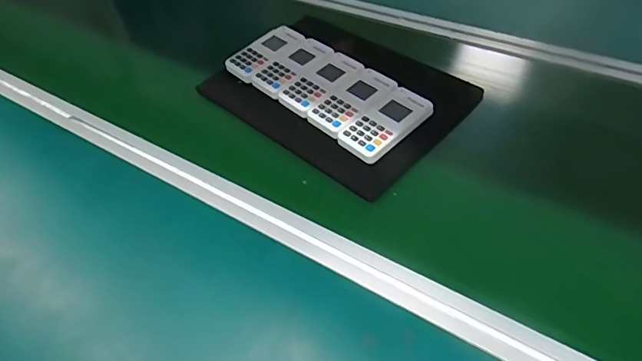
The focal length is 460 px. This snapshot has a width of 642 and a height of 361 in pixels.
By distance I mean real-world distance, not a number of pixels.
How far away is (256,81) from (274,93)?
4.1 cm

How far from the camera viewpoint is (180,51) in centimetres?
170.9

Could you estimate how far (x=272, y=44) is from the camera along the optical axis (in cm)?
70.5

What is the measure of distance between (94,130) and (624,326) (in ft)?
2.731

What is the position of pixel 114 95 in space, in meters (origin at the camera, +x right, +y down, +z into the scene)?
(-0.487, -0.200, 1.090)

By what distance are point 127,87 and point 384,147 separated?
78.1cm

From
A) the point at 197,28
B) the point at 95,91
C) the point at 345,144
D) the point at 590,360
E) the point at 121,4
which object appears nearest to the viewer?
the point at 590,360

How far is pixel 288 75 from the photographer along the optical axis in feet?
2.192

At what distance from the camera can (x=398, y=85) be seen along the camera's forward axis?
61.7 cm

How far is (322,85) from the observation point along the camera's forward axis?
0.640m

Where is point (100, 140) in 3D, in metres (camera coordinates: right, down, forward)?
(-0.311, -0.056, 0.652)

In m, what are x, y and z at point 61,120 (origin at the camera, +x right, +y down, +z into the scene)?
(-0.392, -0.091, 0.701)

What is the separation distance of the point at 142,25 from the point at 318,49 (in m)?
1.014

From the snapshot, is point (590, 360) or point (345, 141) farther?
point (345, 141)

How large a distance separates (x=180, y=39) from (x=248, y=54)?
1097 mm

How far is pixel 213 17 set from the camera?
1.719m

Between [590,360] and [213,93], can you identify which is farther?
[213,93]

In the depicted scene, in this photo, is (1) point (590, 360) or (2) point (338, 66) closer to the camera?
(1) point (590, 360)

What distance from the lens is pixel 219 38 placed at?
1.806 metres

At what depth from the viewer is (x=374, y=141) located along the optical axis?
56.4 centimetres

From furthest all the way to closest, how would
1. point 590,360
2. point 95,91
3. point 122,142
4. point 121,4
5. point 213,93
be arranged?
point 121,4, point 95,91, point 213,93, point 122,142, point 590,360

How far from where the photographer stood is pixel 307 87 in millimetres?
645

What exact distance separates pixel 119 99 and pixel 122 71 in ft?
0.281
